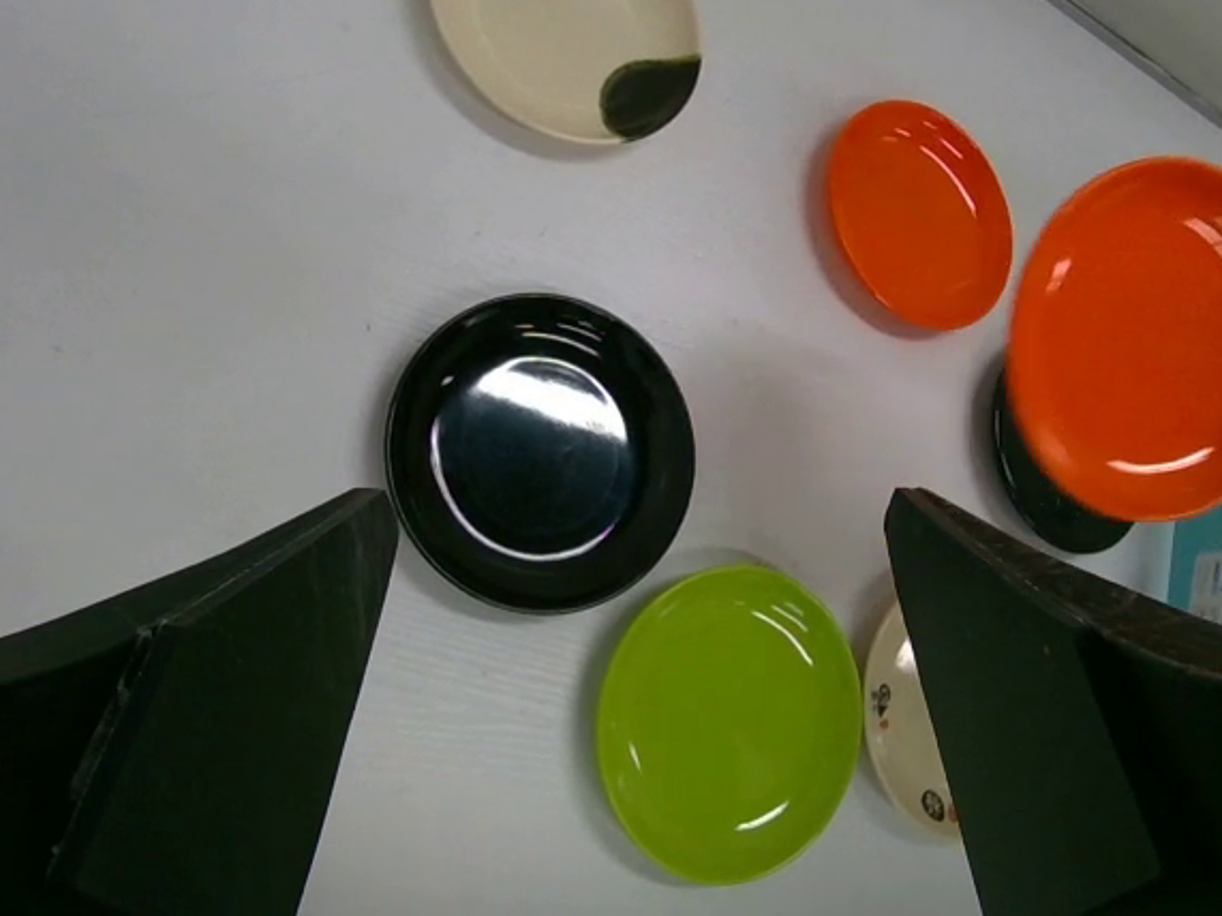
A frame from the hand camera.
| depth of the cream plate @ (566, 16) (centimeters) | 44.2 |
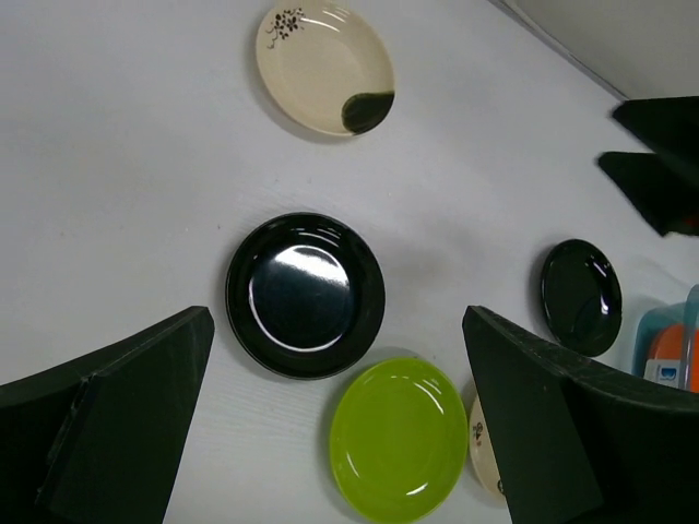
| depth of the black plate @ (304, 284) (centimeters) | 39.3 |
